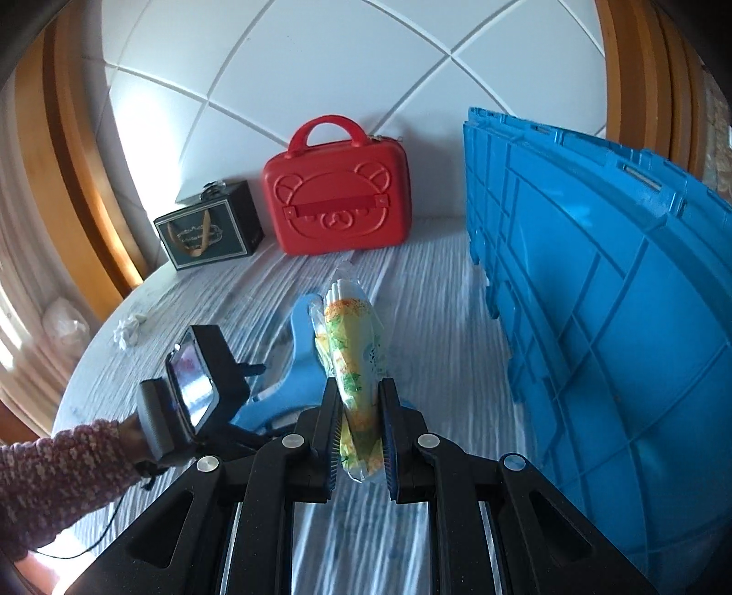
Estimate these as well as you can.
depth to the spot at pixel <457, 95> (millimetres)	485
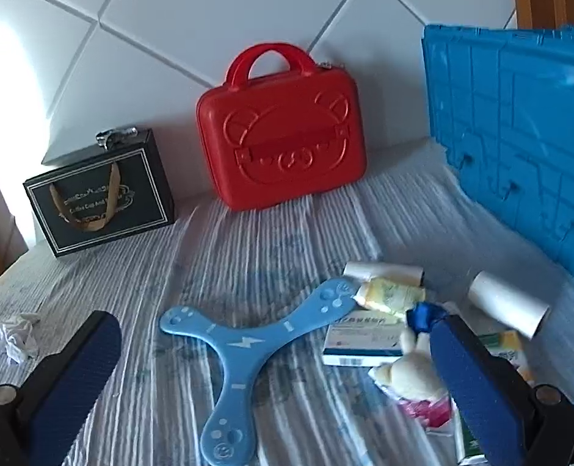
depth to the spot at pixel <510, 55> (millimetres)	359
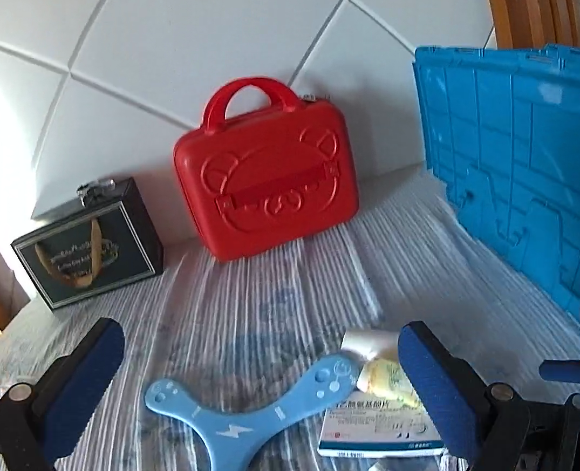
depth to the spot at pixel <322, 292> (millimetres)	492
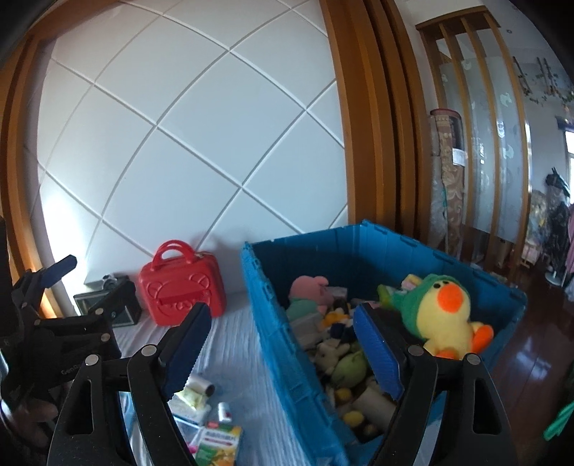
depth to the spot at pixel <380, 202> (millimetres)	877
